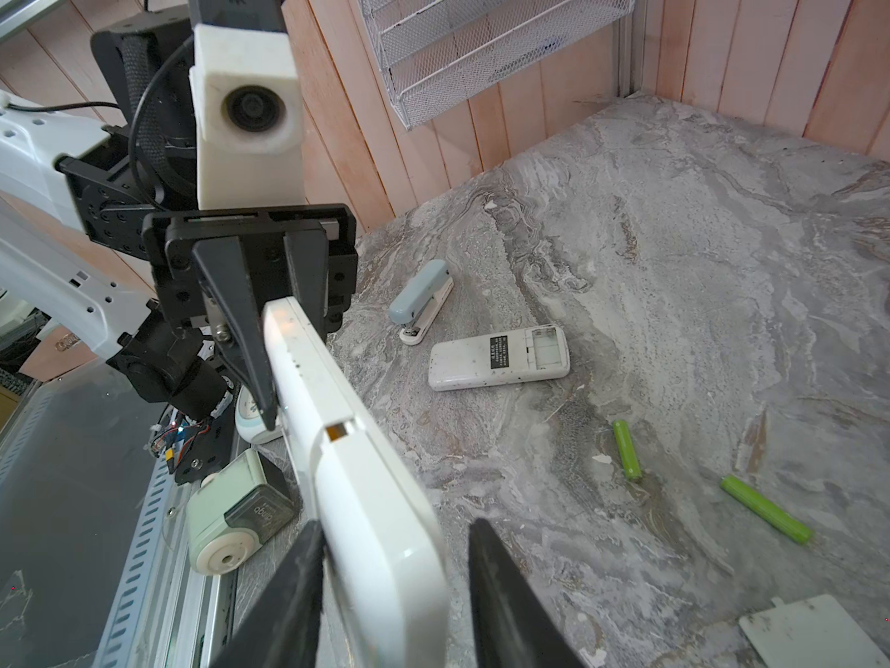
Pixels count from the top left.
If each object's y is its pixel distance from the top edge of the image, which is nearer zero, the green battery at (738, 490) or the white remote control? Return JSON. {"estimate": "the white remote control"}
With view-space z negative in front of the camera, would the white remote control or the green battery at (738, 490) have a z of smaller magnitude? Answer the white remote control or the green battery at (738, 490). Return JSON. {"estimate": "the green battery"}
To correct an aim that landed on the green battery at (738, 490) when the white remote control was the target, which way in the image should it move, right or left? Return JSON. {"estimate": "left"}
Which object has less sideways clearance from the picture's right border, the green battery at (738, 490) or the white remote control? Return JSON. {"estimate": "the green battery"}
Is it false that the stapler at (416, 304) is closer to the camera than the green battery at (738, 490)? Return JSON. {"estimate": "yes"}
